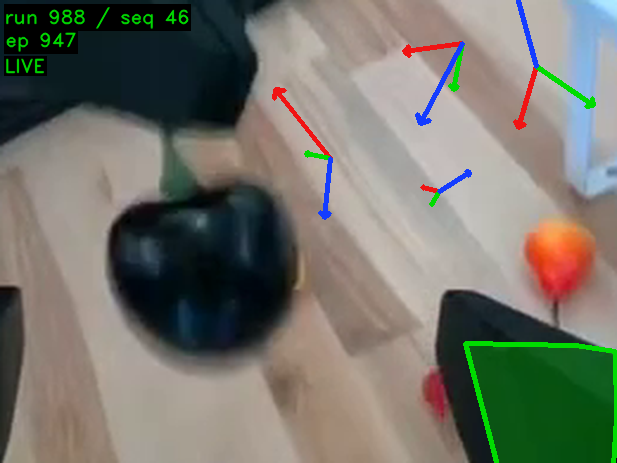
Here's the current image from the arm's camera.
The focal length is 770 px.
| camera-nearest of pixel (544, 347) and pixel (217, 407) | pixel (544, 347) |
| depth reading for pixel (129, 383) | 0.420 m |
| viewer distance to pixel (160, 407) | 0.409 m |
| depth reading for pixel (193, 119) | 0.095 m |
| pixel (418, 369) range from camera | 0.393 m |
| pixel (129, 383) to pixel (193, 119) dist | 0.350 m |
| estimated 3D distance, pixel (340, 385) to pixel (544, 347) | 0.310 m |
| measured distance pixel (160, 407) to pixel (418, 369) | 0.134 m |
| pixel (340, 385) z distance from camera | 0.396 m |
